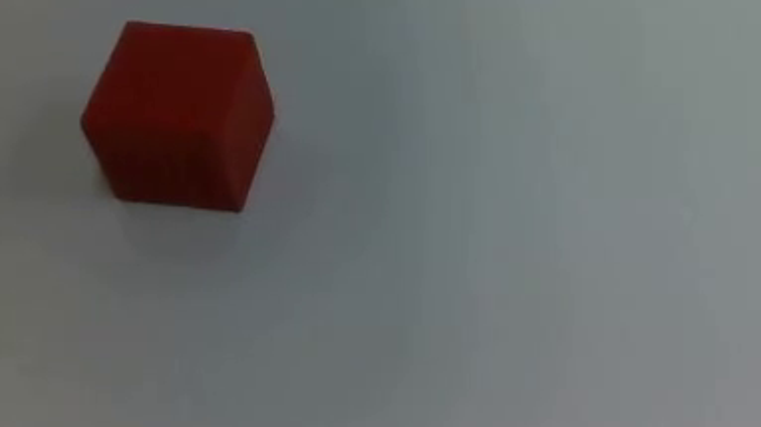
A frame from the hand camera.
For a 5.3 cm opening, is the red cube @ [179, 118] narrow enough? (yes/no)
No.
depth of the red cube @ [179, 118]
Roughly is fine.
It's about 42 cm away.
